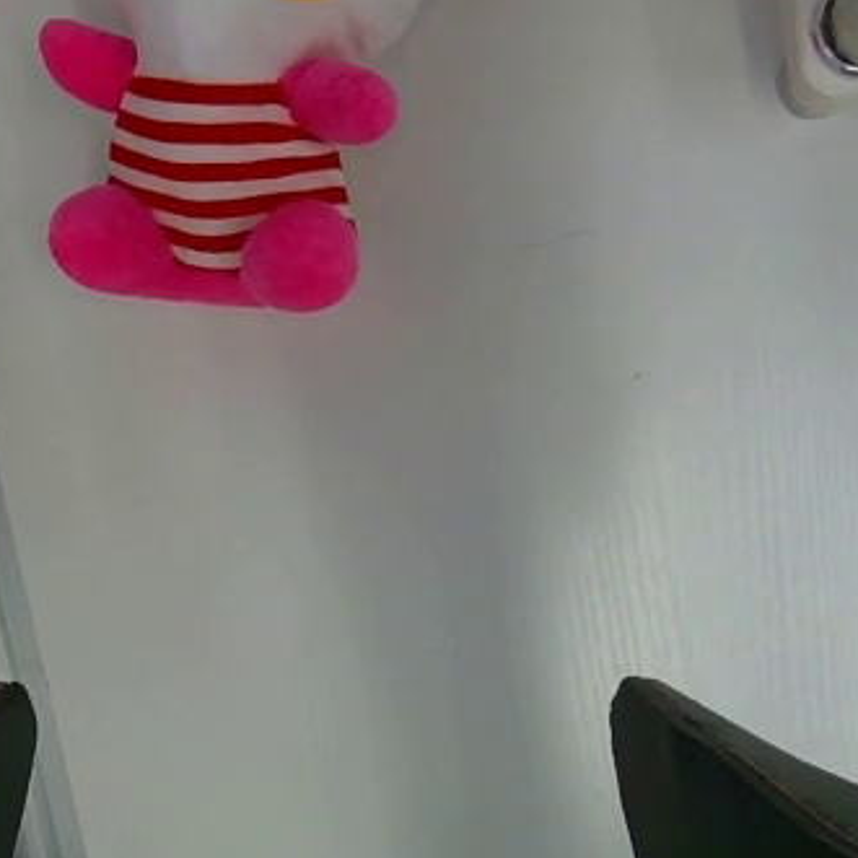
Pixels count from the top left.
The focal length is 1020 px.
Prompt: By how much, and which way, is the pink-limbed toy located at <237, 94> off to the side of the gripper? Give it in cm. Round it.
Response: Left by 3 cm

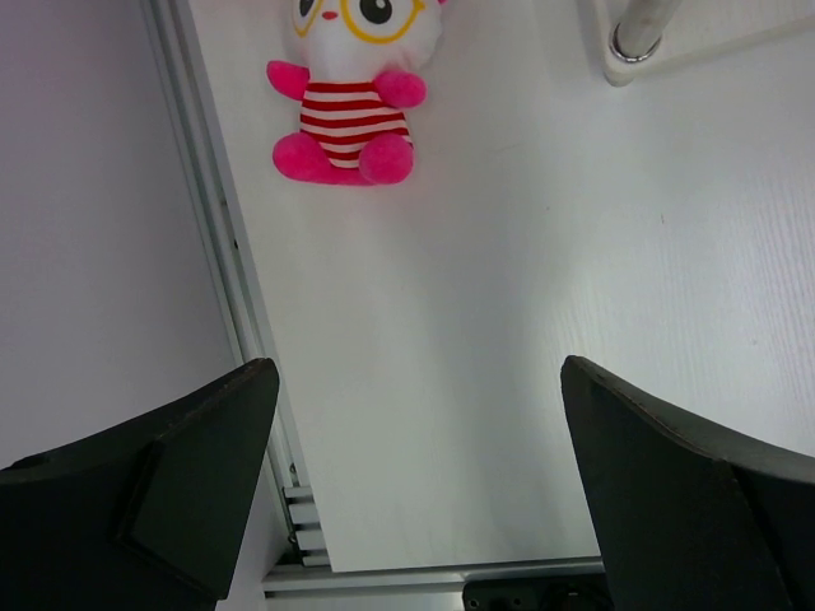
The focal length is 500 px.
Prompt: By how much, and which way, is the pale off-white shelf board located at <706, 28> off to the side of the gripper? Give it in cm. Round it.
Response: Right by 18 cm

